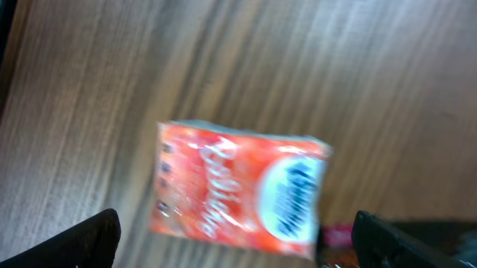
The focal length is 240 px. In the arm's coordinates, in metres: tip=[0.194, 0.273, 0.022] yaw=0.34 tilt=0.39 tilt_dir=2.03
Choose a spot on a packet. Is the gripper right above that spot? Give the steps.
Packet: at (237, 182)
Where the gripper would land: (236, 215)
Gap right in the image: about 0.000 m
Gap up in the image: about 0.014 m
Image right, in the arm's axes = (cos(yaw), sin(yaw)) = (cos(0.34), sin(0.34)) = (0.943, 0.333)
Image up, in the arm's axes = (-sin(yaw), cos(yaw)) = (-0.333, 0.943)
Move = gap right * image right + gap up * image up = 0.000 * (0.943, 0.333) + 0.014 * (-0.333, 0.943) = (-0.005, 0.013) m
Target = tip + move = (0.194, 0.273) + (-0.005, 0.013) = (0.189, 0.286) m
Distance to move = sqrt((-0.005)^2 + 0.013^2) = 0.014 m
Lined up (within 0.02 m)? 0.014 < 0.02, so yes
